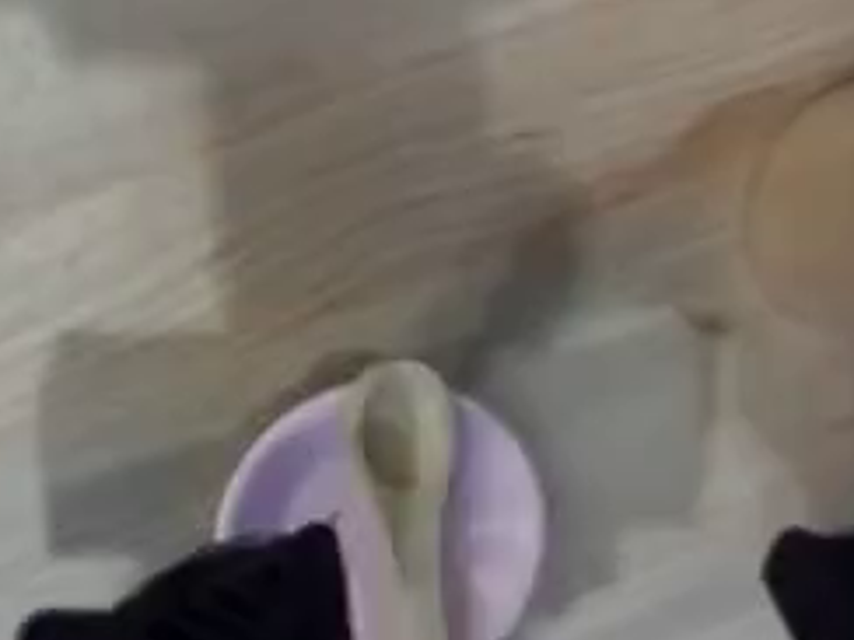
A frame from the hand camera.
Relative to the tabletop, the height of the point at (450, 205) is 0 mm.
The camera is 282 mm above the tabletop.
